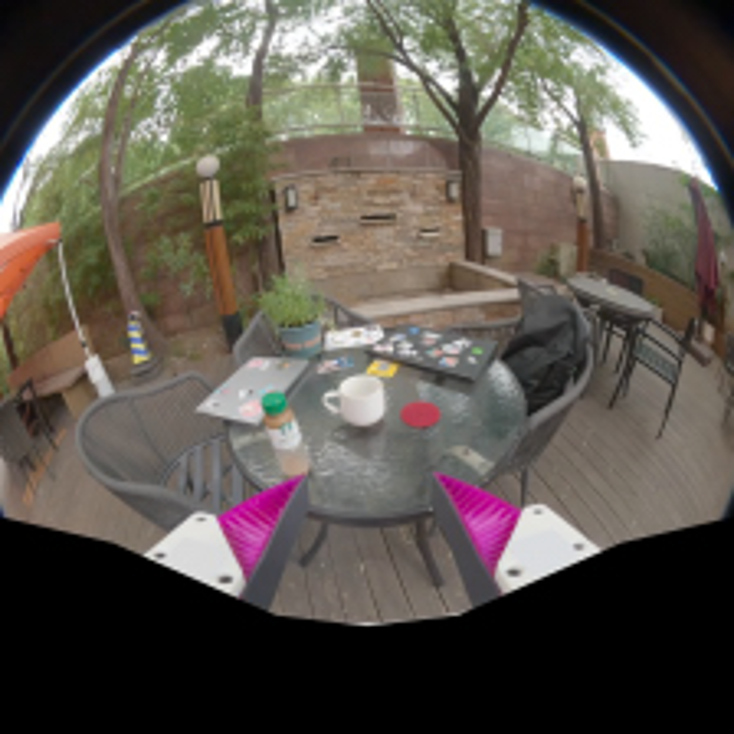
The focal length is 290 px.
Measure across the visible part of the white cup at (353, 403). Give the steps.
Real span ~ 10.6 cm
Edges: (353, 378), (353, 424)
Span in the image = 424 - 378 = 46 px
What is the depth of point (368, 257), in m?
3.647
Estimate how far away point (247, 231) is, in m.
2.632
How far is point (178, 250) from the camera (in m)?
2.164
